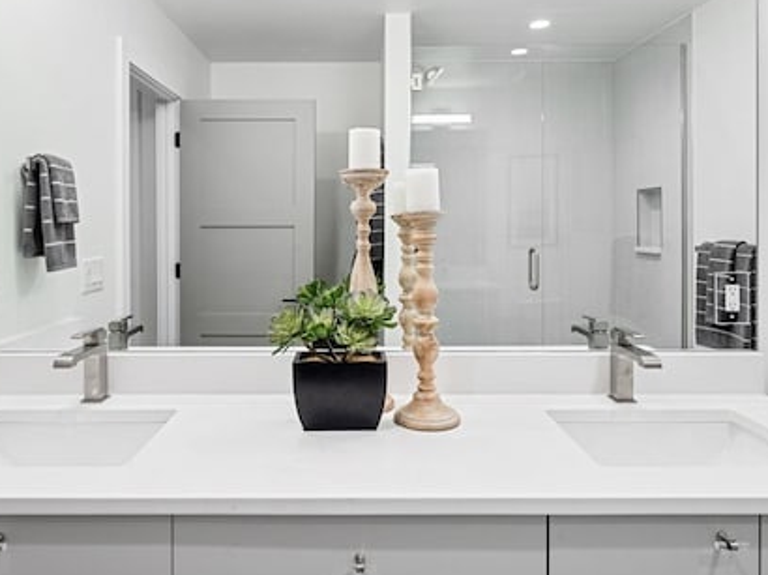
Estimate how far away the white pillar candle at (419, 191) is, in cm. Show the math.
Endpoints: (421, 165), (421, 212)
Real size ≈ 10.2 cm
Size in pixels = 212 − 165 = 47 px
Focal length ≈ 680 px
Depth = focal length × real size ÷ size in pixels = 680 × 10.2 ÷ 47 = 147.6 cm
